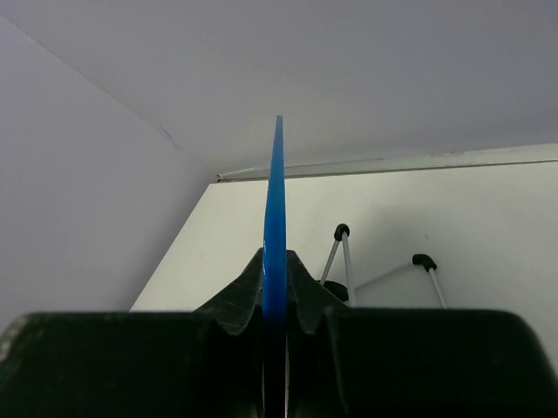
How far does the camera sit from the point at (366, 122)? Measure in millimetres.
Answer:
roughly 462 millimeters
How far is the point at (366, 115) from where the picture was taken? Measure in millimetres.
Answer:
roughly 449 millimeters
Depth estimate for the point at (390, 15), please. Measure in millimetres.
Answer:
roughly 309 millimeters
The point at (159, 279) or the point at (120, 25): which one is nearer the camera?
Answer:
the point at (120, 25)
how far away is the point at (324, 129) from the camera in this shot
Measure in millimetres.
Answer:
roughly 525 millimeters
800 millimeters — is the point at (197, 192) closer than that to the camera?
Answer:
no
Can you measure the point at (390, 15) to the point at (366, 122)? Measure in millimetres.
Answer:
roughly 165 millimeters
